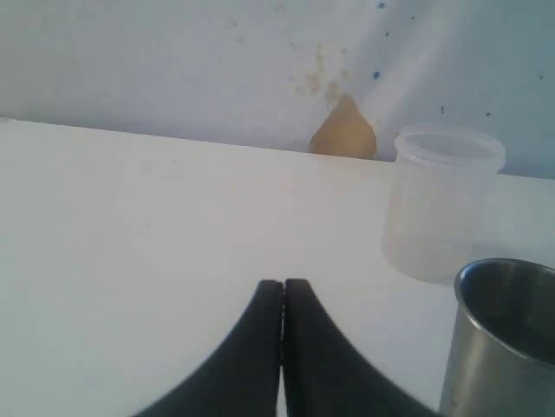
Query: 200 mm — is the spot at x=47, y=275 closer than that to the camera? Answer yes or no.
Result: No.
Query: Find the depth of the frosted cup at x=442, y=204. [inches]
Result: 15.9 in.
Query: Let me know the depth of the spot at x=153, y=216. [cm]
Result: Its depth is about 52.4 cm.
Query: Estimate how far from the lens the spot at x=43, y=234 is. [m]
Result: I'd say 0.478 m.
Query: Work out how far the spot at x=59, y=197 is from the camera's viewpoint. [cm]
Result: About 55.0 cm from the camera.
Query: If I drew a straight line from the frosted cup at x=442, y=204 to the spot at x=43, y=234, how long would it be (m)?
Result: My estimate is 0.422 m.
